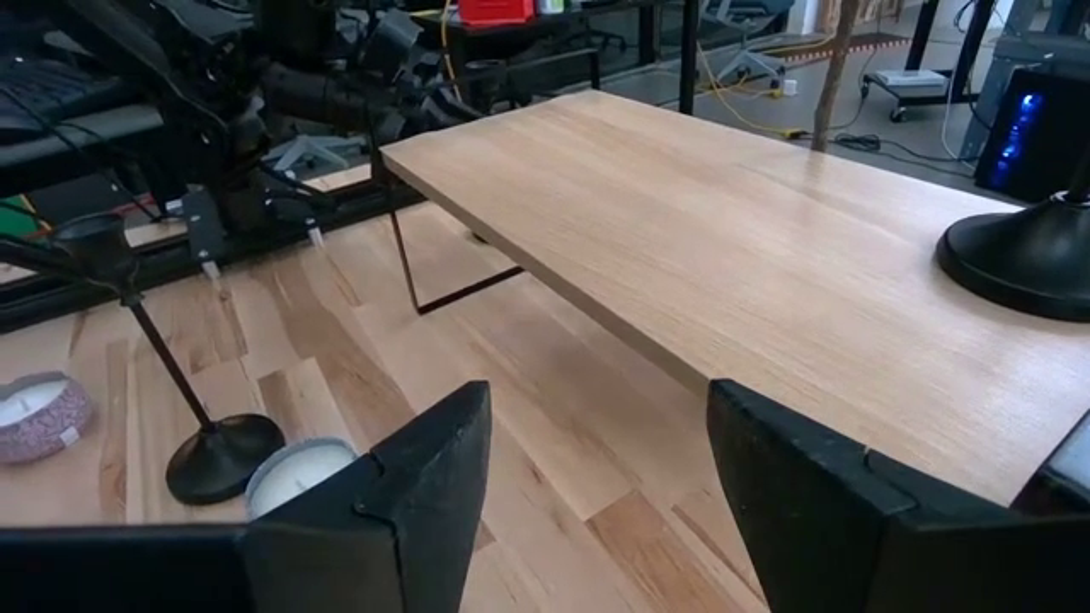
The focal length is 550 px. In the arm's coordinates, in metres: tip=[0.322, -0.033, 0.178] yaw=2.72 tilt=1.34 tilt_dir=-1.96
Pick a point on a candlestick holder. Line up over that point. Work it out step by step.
Candlestick holder: at (217, 458)
Where the gripper would land: below the image
Gap right in the image ≈ -0.243 m
Gap up in the image ≈ 0.149 m
Image right, in the arm's axes = (cos(yaw), sin(yaw)) = (cos(2.72), sin(2.72)) = (-0.912, 0.409)
Image up, in the arm's axes = (-sin(yaw), cos(yaw)) = (-0.409, -0.912)
Move = gap right × image right + gap up × image up = -0.243 × (-0.912, 0.409) + 0.149 × (-0.409, -0.912) = (0.161, -0.235) m
Target = tip + move = (0.322, -0.033) + (0.161, -0.235) = (0.483, -0.268) m
Distance to move = √(0.161² + (-0.235)²) = 0.285 m
Lined up before the move (within 0.02 m)? 0.285 ≥ 0.02, so no
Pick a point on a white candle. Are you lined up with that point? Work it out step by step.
White candle: at (304, 462)
Where the gripper would land: below the image
Gap right in the image ≈ -0.175 m
Gap up in the image ≈ 0.132 m
Image right, in the arm's axes = (cos(yaw), sin(yaw)) = (cos(2.72), sin(2.72)) = (-0.912, 0.409)
Image up, in the arm's axes = (-sin(yaw), cos(yaw)) = (-0.409, -0.912)
Move = gap right × image right + gap up × image up = -0.175 × (-0.912, 0.409) + 0.132 × (-0.409, -0.912) = (0.106, -0.192) m
Target = tip + move = (0.322, -0.033) + (0.106, -0.192) = (0.428, -0.225) m
Distance to move = √(0.106² + (-0.192)²) = 0.219 m
Lined up (within 0.02 m)? 0.219 ≥ 0.02, so no
